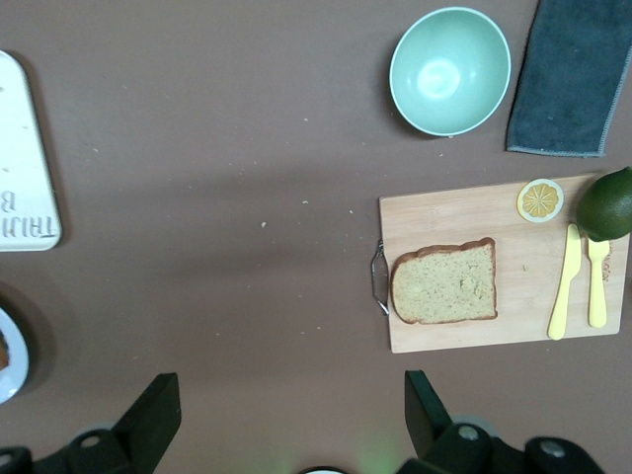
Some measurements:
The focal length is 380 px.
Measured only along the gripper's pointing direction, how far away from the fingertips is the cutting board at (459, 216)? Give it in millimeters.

The cutting board at (459, 216): 352 millimeters.

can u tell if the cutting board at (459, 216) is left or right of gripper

Should be right.

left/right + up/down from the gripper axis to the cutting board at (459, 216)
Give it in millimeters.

Move 203 millimeters to the right and 48 millimeters up.

